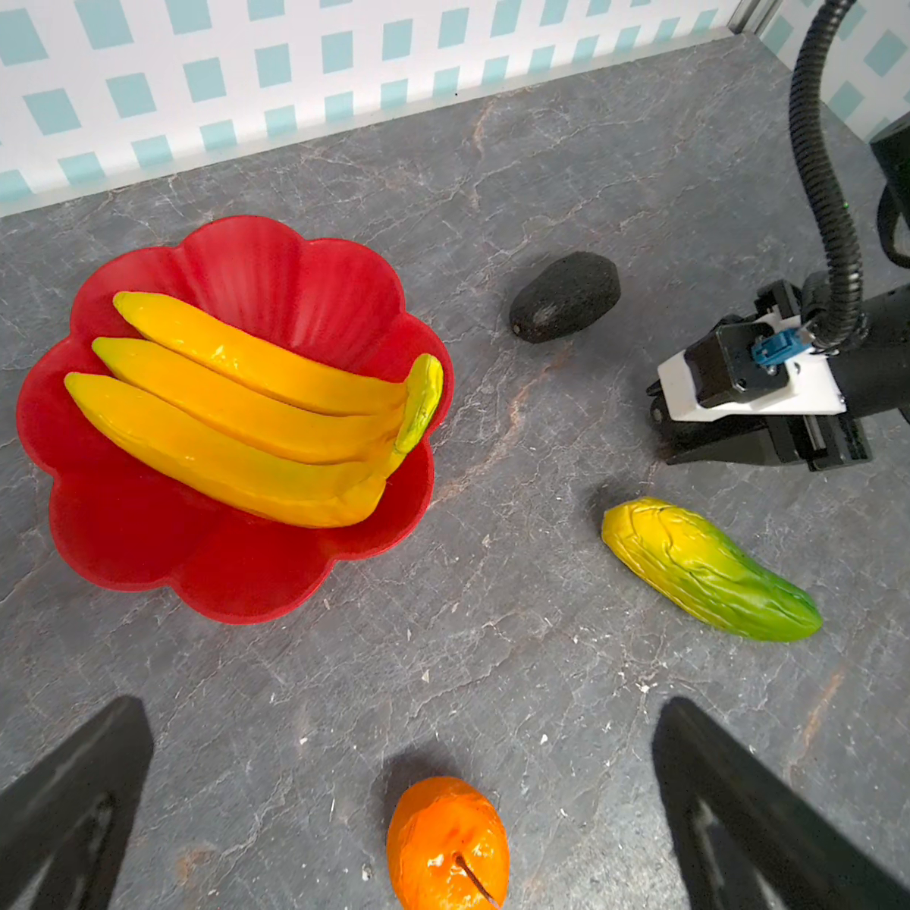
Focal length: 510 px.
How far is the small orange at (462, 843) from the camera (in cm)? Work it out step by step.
Physical size ~ 5.8 cm
Edges: (387, 843), (507, 843)
Apparent size = 507 - 387 = 120 px
Distance = focal length * physical size / apparent size = 510 * 5.8 / 120 = 24.6 cm
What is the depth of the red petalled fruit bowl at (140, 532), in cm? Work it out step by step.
Physical size ~ 24.4 cm
Edges: (38, 362), (433, 472)
Apparent size = sqrt((433 - 38)**2 + (472 - 362)**2) = 410 px
Distance = focal length * physical size / apparent size = 510 * 24.4 / 410 = 30.4 cm
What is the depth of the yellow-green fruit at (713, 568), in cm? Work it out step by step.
Physical size ~ 4.8 cm
Edges: (684, 609), (733, 542)
Apparent size = sqrt((733 - 684)**2 + (609 - 542)**2) = 83 px
Distance = focal length * physical size / apparent size = 510 * 4.8 / 83 = 29.5 cm
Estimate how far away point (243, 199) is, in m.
0.432
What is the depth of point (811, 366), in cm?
26.6
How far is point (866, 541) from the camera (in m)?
0.369
